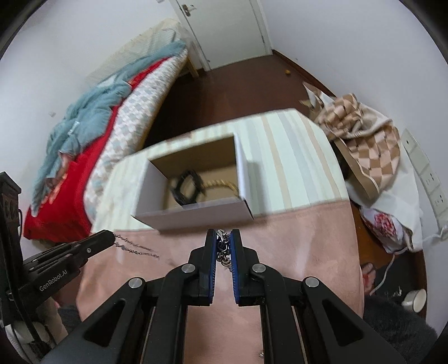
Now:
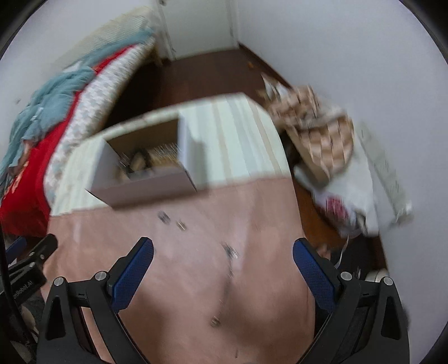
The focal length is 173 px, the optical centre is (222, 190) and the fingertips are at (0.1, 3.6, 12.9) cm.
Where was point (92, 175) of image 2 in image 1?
[137, 197]
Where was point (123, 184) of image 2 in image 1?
[173, 212]
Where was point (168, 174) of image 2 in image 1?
[225, 203]
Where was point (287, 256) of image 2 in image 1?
[343, 288]
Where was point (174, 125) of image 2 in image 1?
[227, 145]
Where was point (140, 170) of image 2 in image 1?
[190, 194]
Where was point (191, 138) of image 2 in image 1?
[245, 159]
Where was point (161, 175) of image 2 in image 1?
[216, 203]
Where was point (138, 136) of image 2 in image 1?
[186, 157]
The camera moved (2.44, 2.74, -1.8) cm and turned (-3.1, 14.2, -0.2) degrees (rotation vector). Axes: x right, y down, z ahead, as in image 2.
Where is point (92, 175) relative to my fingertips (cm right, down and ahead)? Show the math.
Match in image 1: (137, 197)
Lens distortion: too large to triangulate
Estimated depth ≈ 23.4 cm
Right of the camera ≈ -22.3 cm
Down from the camera ≈ -2.4 cm
Offset = (right, down, depth) - fingertips = (-22.3, -2.4, 23.4) - (0.1, 3.6, 12.9) = (-22.4, -6.0, 10.5) cm
Between the fingers? no
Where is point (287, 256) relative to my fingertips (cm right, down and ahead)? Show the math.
Match in image 1: (343, 288)
Lens distortion: too large to triangulate
Estimated depth ≈ 21.6 cm
Right of the camera ≈ 8.9 cm
Down from the camera ≈ 9.2 cm
Offset = (right, down, depth) - fingertips = (8.9, 9.2, 21.6) - (0.1, 3.6, 12.9) = (8.8, 5.6, 8.7) cm
Between the fingers? no
